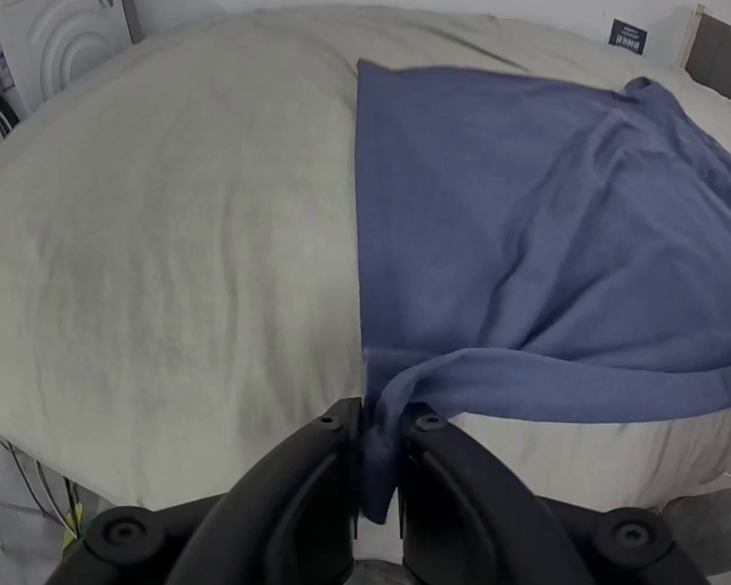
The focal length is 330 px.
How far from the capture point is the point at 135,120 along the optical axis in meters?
0.322

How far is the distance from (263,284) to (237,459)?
0.100 meters

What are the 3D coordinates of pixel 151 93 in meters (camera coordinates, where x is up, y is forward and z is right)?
(0.284, 0.372, -0.324)

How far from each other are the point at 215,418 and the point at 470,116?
338 mm

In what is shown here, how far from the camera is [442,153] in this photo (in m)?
0.261

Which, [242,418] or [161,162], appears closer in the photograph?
[242,418]

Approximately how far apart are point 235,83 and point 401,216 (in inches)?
12.85

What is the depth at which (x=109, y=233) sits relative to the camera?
0.218m

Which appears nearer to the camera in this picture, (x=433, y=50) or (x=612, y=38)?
(x=433, y=50)

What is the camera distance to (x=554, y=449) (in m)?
0.153

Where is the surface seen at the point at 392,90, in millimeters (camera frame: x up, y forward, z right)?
(222, 324, 30)

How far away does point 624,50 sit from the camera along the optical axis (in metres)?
0.734

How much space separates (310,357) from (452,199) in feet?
0.483

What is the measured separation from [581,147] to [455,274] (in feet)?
0.693

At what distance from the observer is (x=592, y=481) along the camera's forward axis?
14.6cm

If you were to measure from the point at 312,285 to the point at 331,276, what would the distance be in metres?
0.013

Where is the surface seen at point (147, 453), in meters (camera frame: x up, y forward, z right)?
(-0.091, 0.146, -0.118)

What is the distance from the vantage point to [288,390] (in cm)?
16.4

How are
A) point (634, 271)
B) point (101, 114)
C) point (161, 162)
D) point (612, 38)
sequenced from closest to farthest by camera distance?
point (634, 271), point (161, 162), point (101, 114), point (612, 38)

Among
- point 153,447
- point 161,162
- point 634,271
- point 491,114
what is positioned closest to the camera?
point 153,447

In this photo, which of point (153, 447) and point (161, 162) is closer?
point (153, 447)

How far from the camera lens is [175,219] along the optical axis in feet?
0.731

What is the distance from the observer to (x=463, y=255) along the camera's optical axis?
0.660 ft
